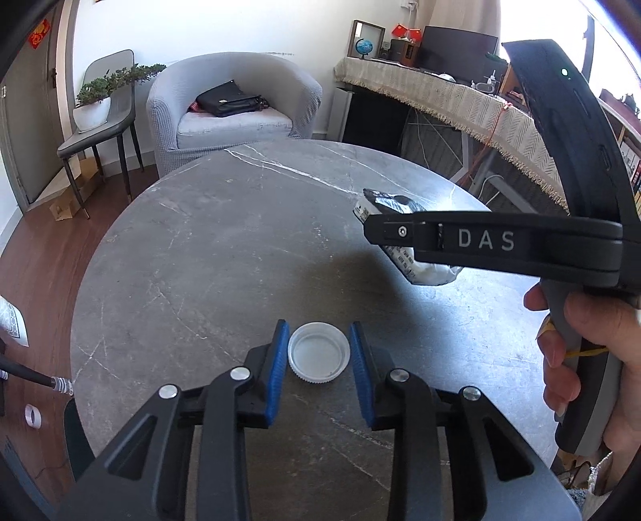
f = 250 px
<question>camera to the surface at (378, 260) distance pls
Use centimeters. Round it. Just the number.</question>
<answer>19</answer>
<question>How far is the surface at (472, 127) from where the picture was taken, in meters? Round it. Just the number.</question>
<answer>0.65</answer>
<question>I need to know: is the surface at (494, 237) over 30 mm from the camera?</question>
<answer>Yep.</answer>
